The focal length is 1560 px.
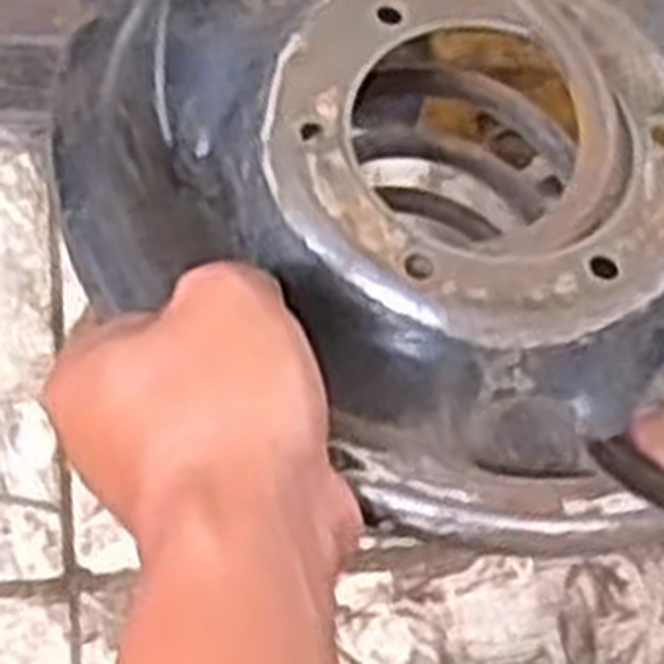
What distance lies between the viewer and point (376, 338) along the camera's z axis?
1.523ft

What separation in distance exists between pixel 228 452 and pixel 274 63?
0.169 meters

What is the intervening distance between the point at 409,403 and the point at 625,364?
67 millimetres

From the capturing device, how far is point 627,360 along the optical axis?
18.48 inches

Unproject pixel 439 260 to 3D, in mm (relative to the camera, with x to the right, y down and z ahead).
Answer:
(32, -22, 473)

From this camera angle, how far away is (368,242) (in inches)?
18.59

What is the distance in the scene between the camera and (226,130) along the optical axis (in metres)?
0.501

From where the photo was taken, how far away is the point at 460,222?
698 millimetres

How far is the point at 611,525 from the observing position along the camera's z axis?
0.429 metres

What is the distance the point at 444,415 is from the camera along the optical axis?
457 mm

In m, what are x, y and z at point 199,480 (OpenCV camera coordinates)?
(-0.031, 0.035, 0.373)

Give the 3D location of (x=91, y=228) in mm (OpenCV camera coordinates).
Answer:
(-70, -30, 450)

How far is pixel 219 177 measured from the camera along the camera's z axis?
497 mm

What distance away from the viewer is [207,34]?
1.651 feet
